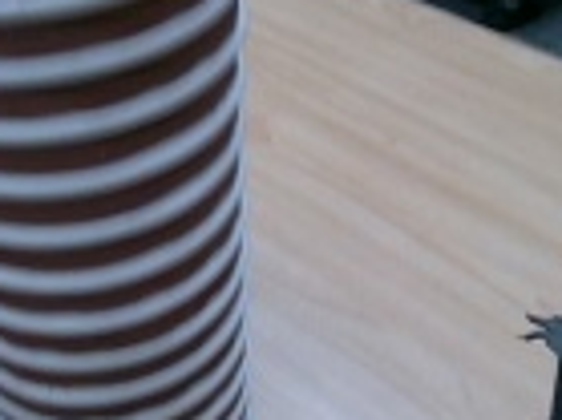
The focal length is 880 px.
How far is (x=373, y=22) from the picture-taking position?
605 mm

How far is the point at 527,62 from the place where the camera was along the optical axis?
56.7 cm

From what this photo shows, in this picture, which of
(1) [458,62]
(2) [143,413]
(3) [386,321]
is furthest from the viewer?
(1) [458,62]

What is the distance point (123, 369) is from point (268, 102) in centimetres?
32.8

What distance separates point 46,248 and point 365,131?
33.8 centimetres

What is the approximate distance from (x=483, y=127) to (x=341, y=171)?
8.9 cm

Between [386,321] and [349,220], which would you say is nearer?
[386,321]

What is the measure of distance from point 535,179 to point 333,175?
0.339ft

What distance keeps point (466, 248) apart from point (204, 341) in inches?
9.18

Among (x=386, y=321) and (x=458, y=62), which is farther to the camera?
(x=458, y=62)

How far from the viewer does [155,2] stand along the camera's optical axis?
0.170 metres

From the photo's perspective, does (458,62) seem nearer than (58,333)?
No

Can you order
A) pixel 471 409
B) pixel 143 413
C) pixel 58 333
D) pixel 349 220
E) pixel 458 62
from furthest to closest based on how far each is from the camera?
pixel 458 62, pixel 349 220, pixel 471 409, pixel 143 413, pixel 58 333

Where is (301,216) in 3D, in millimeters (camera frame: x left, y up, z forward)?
(-9, -3, 457)

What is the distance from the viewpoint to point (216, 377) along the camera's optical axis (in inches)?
9.90

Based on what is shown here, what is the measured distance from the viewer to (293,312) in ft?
1.338

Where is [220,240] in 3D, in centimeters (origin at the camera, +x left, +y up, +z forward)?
(1.6, -0.8, 22.4)

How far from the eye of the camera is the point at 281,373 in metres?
0.381

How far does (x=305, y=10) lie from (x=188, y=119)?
0.444 meters

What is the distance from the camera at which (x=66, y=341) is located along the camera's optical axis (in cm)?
21.4

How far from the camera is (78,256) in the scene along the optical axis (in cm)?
19.7

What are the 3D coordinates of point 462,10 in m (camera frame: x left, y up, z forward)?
(-0.349, 0.393, 1.811)

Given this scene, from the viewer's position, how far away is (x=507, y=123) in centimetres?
51.9
